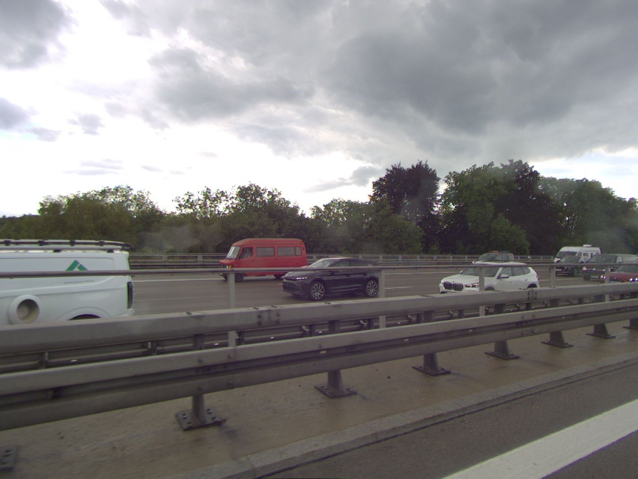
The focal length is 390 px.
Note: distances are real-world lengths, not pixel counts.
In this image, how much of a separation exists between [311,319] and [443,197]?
226 ft

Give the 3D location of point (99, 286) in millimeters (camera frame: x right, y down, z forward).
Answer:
(-4284, 877, 7482)

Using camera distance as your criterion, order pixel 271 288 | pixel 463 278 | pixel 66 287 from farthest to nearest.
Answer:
pixel 271 288
pixel 463 278
pixel 66 287

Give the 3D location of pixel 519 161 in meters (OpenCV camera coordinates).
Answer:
(33.80, -12.70, 67.71)

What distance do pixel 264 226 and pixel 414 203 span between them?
37.9 meters

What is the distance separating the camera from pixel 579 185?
249 feet

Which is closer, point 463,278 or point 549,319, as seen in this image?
point 549,319

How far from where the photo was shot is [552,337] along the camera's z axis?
5890mm

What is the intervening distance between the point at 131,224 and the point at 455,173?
50.8 m

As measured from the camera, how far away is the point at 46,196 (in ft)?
127

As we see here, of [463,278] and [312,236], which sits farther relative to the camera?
[312,236]

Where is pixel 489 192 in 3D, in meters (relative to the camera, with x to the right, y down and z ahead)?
(27.36, -7.15, 64.07)

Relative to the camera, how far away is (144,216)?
2044 inches

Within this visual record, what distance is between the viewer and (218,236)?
135 ft

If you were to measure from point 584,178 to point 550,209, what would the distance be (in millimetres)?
16718

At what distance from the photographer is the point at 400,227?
5218cm

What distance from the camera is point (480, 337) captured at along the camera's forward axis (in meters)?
4.48

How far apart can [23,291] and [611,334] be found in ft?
32.8

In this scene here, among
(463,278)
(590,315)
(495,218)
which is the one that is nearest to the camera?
(590,315)

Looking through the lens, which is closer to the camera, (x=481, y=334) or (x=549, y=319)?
(x=481, y=334)

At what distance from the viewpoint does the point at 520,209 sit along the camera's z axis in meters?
65.5

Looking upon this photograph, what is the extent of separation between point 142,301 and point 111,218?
39488 millimetres

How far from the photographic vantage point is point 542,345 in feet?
18.5
